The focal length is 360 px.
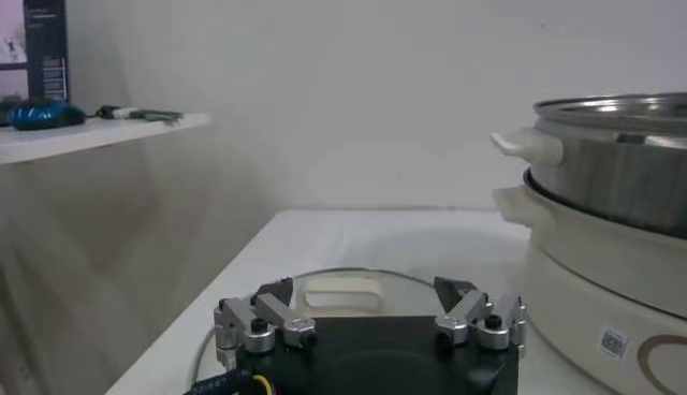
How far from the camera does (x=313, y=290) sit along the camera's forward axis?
0.332 metres

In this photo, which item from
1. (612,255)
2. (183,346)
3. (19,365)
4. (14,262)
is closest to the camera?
(612,255)

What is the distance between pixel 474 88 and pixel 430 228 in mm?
263

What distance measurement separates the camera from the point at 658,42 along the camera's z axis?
0.565 metres

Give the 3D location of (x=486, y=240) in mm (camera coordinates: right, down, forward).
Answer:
(228, 60, 562)

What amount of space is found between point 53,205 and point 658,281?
1135 mm

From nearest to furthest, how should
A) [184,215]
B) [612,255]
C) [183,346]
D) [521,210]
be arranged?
[612,255] → [521,210] → [183,346] → [184,215]

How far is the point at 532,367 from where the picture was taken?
0.311 metres

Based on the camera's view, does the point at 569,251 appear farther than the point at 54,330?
No

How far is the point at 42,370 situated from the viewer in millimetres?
1081

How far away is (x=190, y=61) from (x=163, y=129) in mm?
284

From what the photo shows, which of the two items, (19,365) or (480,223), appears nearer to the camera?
(480,223)

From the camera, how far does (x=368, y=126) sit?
687mm

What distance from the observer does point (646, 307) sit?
0.241 m

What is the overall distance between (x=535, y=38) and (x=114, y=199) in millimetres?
945

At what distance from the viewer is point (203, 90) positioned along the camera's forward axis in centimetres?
72.2

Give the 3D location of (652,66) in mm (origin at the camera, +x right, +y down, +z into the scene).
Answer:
(506, -225, 576)

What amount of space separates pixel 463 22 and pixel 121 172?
0.785m

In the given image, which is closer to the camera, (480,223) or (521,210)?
(521,210)

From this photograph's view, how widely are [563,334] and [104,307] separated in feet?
3.534

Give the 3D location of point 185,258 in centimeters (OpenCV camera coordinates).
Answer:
(-38.5, 13.3, 85.7)

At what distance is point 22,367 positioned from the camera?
106.3 cm

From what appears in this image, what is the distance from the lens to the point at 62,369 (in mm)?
1063
